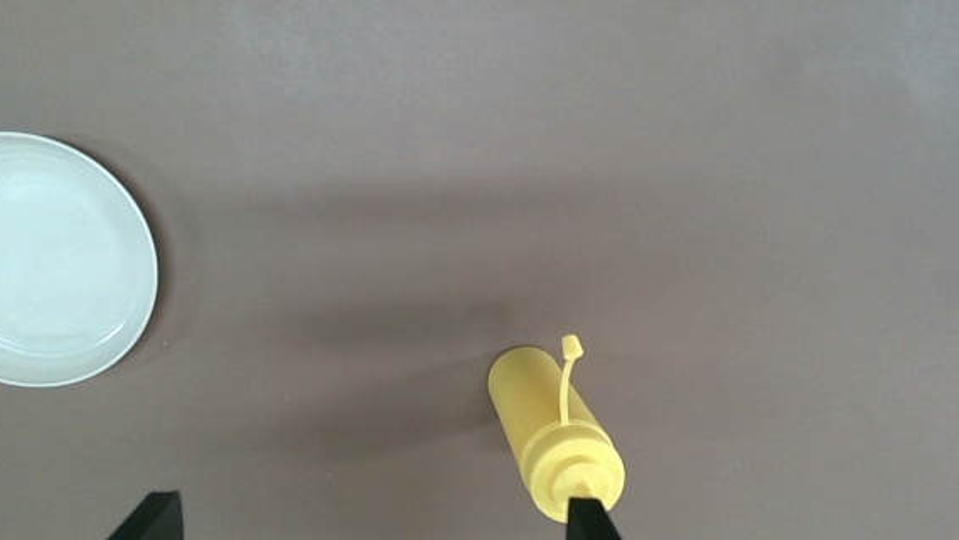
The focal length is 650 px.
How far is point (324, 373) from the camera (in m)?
0.555
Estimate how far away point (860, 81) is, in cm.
52.8
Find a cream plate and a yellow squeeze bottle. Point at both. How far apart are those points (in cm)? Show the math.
Cream plate: pixel (21, 260), depth ≈ 50.9 cm
Yellow squeeze bottle: pixel (567, 459), depth ≈ 40.5 cm
Difference in the image plane ≈ 42.5 cm
Depth difference = 50.9 - 40.5 = 10.4 cm
Straight-line distance = √(difference in the image plane² + depth difference²) = √(42.5² + 10.4²) = 43.8 cm
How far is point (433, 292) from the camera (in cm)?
54.4
